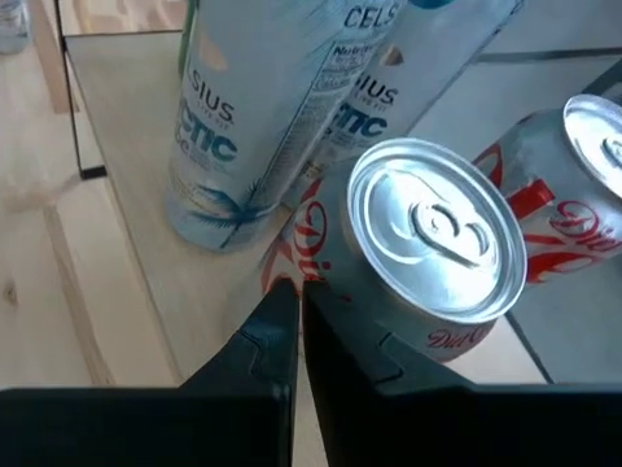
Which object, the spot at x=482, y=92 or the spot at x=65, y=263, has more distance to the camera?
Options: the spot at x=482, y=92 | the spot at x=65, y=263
the spot at x=482, y=92

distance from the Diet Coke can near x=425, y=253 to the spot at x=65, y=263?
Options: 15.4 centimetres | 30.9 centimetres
30.9 centimetres

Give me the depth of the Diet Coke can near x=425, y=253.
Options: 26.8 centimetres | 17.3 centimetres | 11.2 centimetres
11.2 centimetres

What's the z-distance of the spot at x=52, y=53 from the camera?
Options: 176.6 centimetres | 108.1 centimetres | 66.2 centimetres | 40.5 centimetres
40.5 centimetres

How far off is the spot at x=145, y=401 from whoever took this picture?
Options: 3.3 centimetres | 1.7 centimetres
3.3 centimetres

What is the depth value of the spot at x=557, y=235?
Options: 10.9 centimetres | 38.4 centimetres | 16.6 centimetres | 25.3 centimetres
16.6 centimetres

